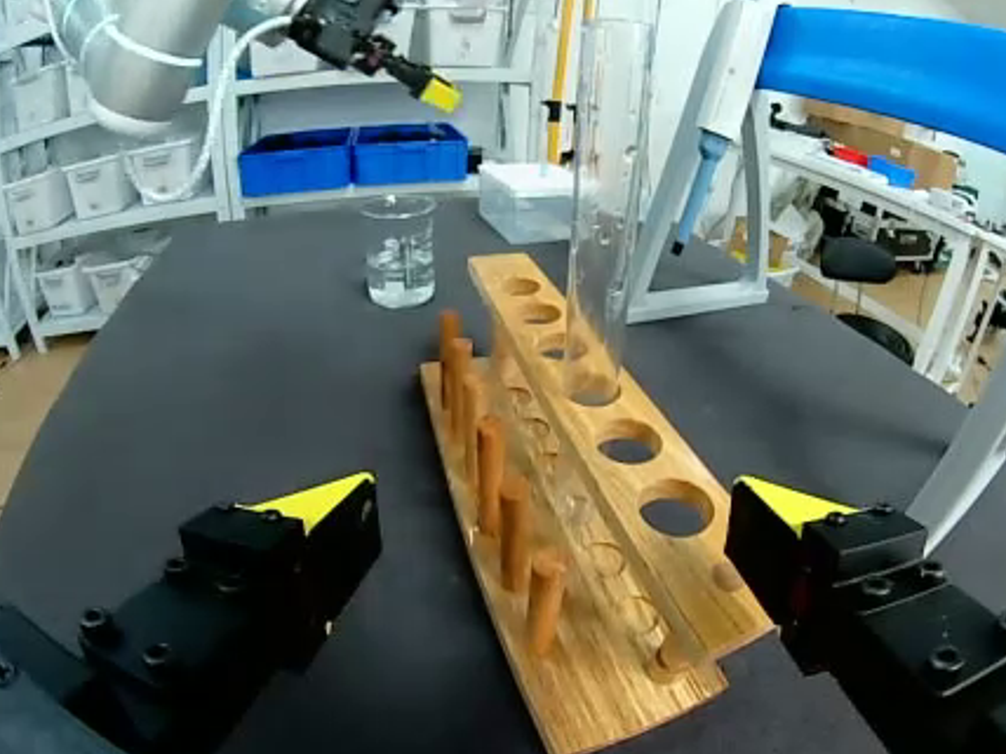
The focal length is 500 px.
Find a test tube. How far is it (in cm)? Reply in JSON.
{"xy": [619, 43], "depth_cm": 12.3}
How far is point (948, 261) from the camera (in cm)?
314.9
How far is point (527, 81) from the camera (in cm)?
172.6
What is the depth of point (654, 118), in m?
2.577
